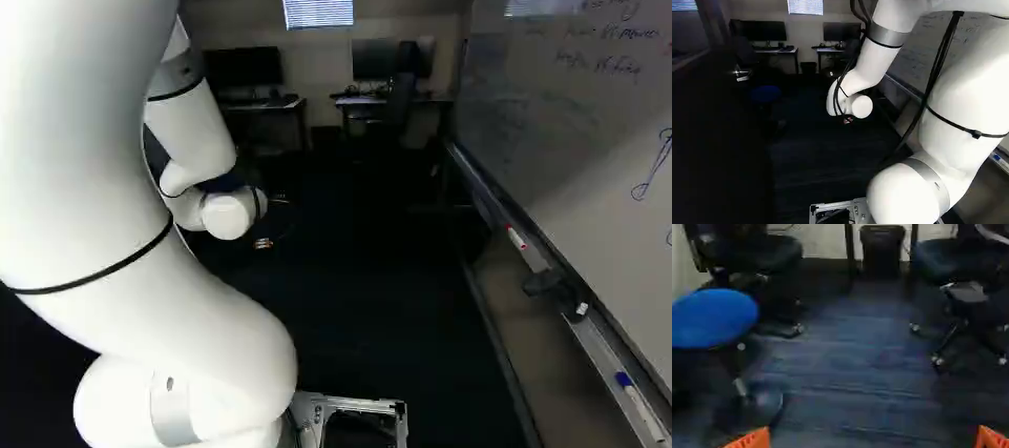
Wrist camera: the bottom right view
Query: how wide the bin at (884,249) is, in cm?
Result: 31.8
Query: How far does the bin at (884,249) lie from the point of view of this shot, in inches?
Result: 88.3
